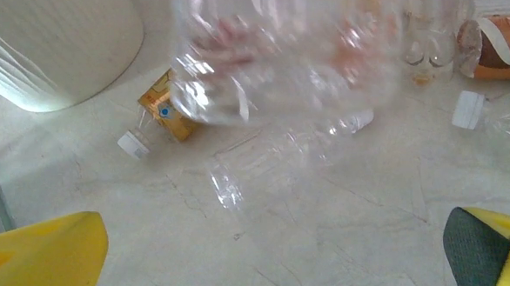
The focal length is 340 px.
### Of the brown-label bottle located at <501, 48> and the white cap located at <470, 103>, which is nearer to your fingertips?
the white cap

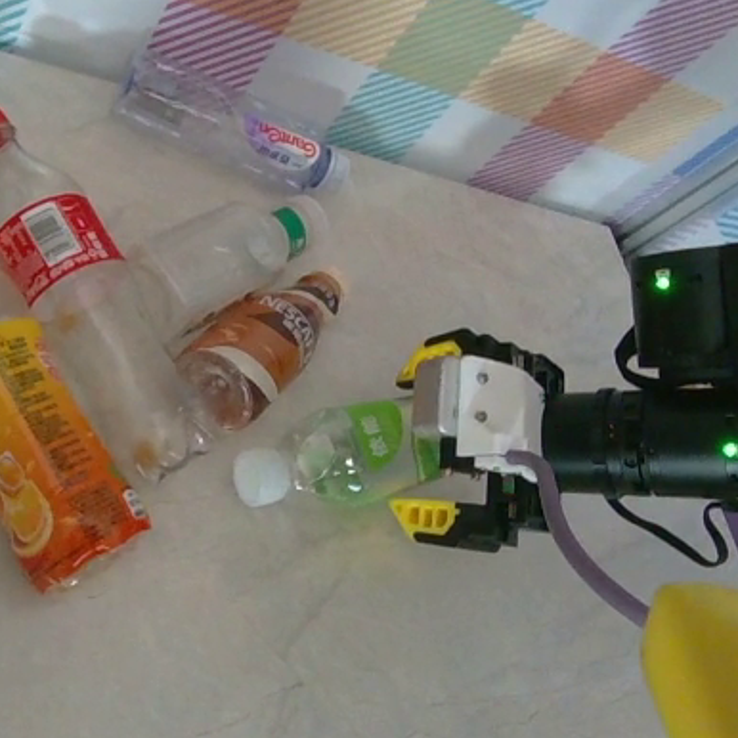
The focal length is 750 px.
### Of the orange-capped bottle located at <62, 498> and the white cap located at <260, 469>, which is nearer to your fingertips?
the orange-capped bottle

